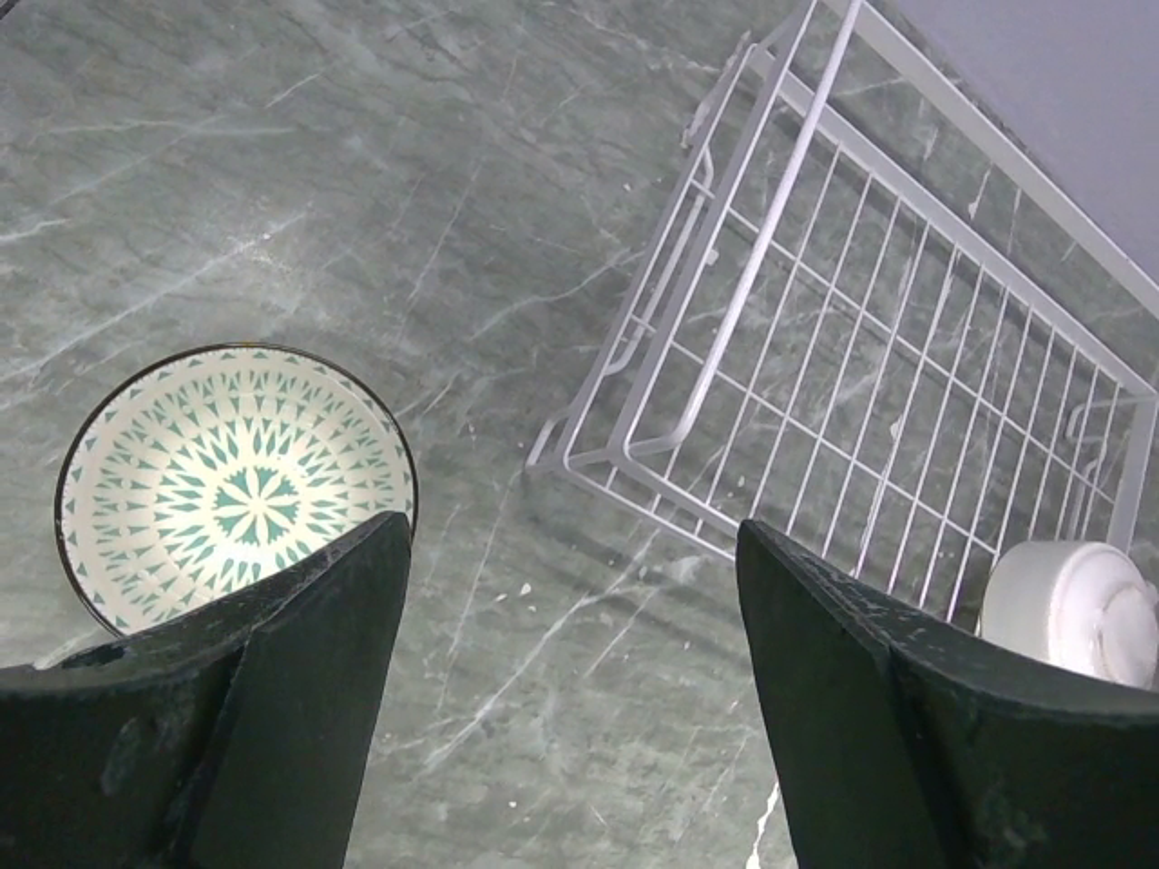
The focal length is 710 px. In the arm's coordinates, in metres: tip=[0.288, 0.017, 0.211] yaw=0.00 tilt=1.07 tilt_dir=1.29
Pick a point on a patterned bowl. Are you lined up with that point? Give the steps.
Patterned bowl: pixel (236, 457)
Spot straight below the gripper: (395, 533)
Gap right in the picture ≈ -0.069 m
Gap up in the picture ≈ 0.031 m
Picture right, in the arm's axes = (cos(yaw), sin(yaw)) = (cos(0.00), sin(0.00)) = (1.000, 0.000)
Picture up, in the arm's axes = (-sin(yaw), cos(yaw)) = (0.000, 1.000)
Move = gap right × picture right + gap up × picture up = -0.069 × (1.000, 0.000) + 0.031 × (0.000, 1.000) = (-0.069, 0.031) m
New position = tip + move = (0.288, 0.017) + (-0.069, 0.031) = (0.219, 0.048) m
Length of the move = √((-0.069)² + 0.031²) = 0.076 m
Lined up (within 0.02 m)? 0.076 ≥ 0.02, so no
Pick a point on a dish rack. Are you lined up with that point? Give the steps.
Dish rack: pixel (826, 362)
Spot straight below the gripper: (395, 533)
Gap right in the picture ≈ 0.266 m
Gap up in the picture ≈ 0.107 m
Picture right, in the arm's axes = (cos(yaw), sin(yaw)) = (cos(0.00), sin(0.00)) = (1.000, 0.000)
Picture up, in the arm's axes = (-sin(yaw), cos(yaw)) = (0.000, 1.000)
Move = gap right × picture right + gap up × picture up = 0.266 × (1.000, 0.000) + 0.107 × (0.000, 1.000) = (0.266, 0.107) m
New position = tip + move = (0.288, 0.017) + (0.266, 0.107) = (0.554, 0.124) m
Length of the move = √(0.266² + 0.107²) = 0.287 m
Lined up (within 0.02 m)? 0.287 ≥ 0.02, so no
